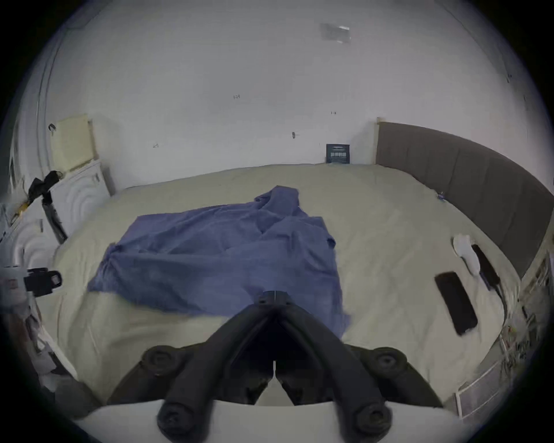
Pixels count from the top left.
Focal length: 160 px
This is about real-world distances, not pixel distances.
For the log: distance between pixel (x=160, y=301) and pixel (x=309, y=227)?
Approx. 13.0in.

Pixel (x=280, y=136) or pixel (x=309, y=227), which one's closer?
Pixel (x=309, y=227).

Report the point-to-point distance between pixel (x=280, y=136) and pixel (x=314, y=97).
Approx. 13.9in.

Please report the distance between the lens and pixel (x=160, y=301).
Approx. 8.8in.

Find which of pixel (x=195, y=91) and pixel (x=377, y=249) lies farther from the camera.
Pixel (x=195, y=91).

